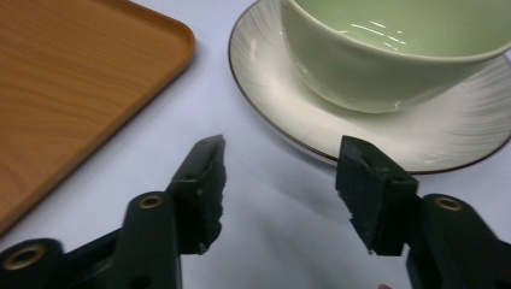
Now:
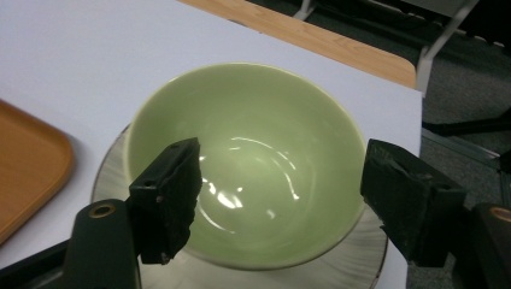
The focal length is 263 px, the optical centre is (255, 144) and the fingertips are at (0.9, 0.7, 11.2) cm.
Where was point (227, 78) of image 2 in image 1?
out of view
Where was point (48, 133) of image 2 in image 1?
[171, 27]
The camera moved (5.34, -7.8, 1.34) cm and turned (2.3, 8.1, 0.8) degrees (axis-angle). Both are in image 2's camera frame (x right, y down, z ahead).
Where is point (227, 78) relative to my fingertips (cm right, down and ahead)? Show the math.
Match in image 1: out of view, so can't triangulate
Estimated depth ≈ 16.8 cm
Right of the camera = (x − centre x) × depth / focal length = (227 − 255) × 16.8 / 263 = -1.8 cm
Down from the camera = (y − centre y) × depth / focal length = (78 − 144) × 16.8 / 263 = -4.2 cm
Offset = (right, down, depth) − fingertips = (-1.8, -4.2, 16.8) − (0.9, 0.7, 11.2) = (-2.7, -4.9, 5.6) cm
Between the fingers? no
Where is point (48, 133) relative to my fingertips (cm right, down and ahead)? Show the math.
Match in image 1: (171, 27)
Lens distortion: small
Without the rotation = (171, 27) rotated by (-2.3, -8.1, -0.8) degrees = (128, 35)
Parallax in y = 35 − 133 = -98 px
Pixels from centre = 35 − 144 = -109 px
Depth = (focal length × move down − pixels from centre × move ahead) / parallax = (263 × (-7.8) − (-109) × 1.34) / (-98) = (-2051.4 − (-146.06)) / (-98) = -1905.34 / (-98) = 19.4 cm
Right of the camera = (x − centre x) × depth / focal length = (48 − 255) × 19.4 / 263 = -15.3 cm
Down from the camera = (y − centre y) × depth / focal length = (133 − 144) × 19.4 / 263 = -0.8 cm
Offset = (right, down, depth) − fingertips = (-15.3, -0.8, 19.4) − (0.9, 0.7, 11.2) = (-16.2, -1.5, 8.2) cm
Between the fingers? no
